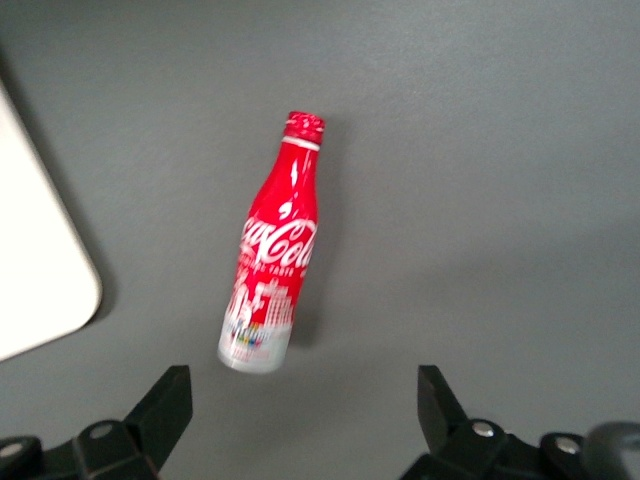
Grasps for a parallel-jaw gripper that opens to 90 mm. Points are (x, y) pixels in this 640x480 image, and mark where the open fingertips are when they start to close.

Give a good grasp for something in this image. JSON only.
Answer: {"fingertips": [[232, 229], [326, 253]]}

